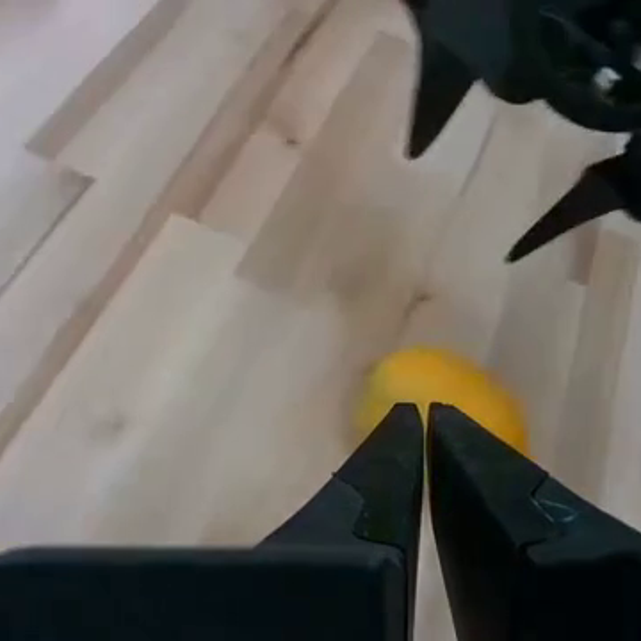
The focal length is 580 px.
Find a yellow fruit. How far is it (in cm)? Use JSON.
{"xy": [424, 374], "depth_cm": 22.5}
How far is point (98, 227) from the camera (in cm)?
28.4
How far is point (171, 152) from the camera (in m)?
0.312
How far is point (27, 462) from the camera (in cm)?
23.2
